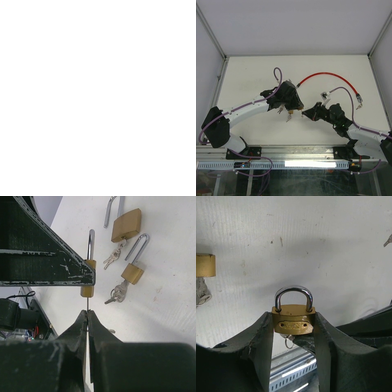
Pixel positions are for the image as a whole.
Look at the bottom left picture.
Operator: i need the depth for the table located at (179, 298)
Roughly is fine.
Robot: approximately 8 inches
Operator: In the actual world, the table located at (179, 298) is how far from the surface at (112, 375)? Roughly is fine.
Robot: approximately 8 inches
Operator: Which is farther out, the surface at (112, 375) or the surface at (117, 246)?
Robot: the surface at (117, 246)
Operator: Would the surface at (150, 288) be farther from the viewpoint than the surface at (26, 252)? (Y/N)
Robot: Y
